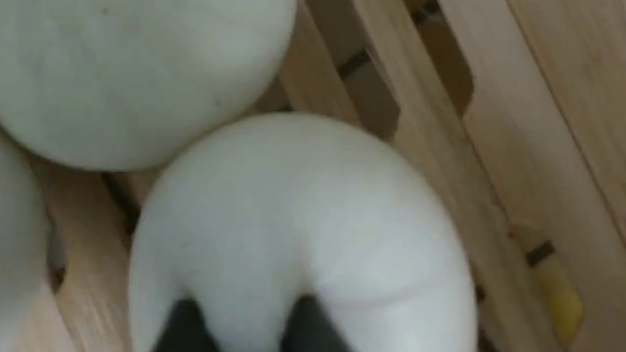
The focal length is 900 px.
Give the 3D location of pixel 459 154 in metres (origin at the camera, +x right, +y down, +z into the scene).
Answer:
(0.022, -0.003, 0.143)

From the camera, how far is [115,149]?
0.116 m

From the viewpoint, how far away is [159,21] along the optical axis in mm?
109

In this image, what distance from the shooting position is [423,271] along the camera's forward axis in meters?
0.112

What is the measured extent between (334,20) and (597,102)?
0.041 m

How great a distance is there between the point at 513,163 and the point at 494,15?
0.023 metres

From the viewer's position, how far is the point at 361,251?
0.109m

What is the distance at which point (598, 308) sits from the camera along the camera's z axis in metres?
0.140

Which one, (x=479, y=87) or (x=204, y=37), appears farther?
(x=479, y=87)

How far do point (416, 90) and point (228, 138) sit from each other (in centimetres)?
3.7

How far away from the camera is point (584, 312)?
14.1 centimetres

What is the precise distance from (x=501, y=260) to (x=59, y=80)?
0.240 ft

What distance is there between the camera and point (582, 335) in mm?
141

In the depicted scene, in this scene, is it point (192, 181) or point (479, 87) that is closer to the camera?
point (192, 181)

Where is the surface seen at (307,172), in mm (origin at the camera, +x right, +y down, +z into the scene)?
(-1, 0, 112)

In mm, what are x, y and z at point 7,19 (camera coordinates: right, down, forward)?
(-38, -20, 109)

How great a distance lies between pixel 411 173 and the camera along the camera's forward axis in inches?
4.80

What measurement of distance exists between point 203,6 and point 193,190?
0.92 inches

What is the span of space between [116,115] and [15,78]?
0.045 ft

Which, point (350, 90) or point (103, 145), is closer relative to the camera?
point (103, 145)

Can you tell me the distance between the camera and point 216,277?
0.108 metres
